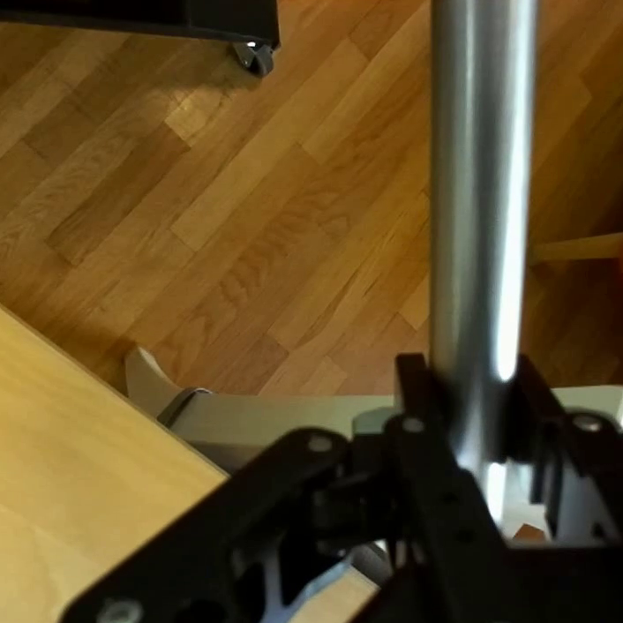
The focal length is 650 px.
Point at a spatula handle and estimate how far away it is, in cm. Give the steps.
Location: (483, 219)
Endpoints: (431, 237), (527, 237)
Apparent size = 527 - 431 = 96 px
Real size ≈ 2.1 cm
Depth = focal length · real size / apparent size = 650 · 2.1 / 96 = 14.2 cm
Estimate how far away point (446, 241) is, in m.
0.142
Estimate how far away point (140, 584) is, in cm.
8.7
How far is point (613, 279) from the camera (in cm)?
142.8
